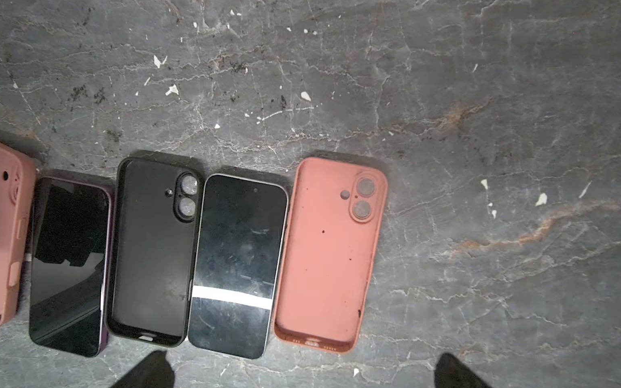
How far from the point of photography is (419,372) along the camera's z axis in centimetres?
23.8

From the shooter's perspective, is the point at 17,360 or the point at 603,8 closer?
the point at 603,8

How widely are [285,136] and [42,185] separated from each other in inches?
8.49

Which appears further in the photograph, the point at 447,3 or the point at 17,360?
the point at 17,360

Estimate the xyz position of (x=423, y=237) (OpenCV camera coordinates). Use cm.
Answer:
(9.5, 3.5, 23.1)

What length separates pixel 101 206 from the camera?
0.233 meters

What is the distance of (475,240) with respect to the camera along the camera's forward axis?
23.0cm

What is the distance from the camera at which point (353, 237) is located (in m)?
0.231

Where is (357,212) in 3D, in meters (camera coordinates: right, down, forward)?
(0.039, 0.015, 0.230)

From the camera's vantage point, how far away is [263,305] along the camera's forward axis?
236 millimetres

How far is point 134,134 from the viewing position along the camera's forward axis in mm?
230

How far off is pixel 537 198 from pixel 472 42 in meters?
0.129

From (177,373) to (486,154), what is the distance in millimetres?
248

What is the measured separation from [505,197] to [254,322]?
23.5 centimetres

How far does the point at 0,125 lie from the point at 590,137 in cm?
49.2

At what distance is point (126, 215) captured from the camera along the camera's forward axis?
0.234 metres

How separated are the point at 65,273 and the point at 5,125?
0.130 meters

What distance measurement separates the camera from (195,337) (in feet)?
0.774

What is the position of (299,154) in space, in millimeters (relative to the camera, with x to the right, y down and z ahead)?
(-10, -30, 229)

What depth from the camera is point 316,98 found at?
0.741 ft
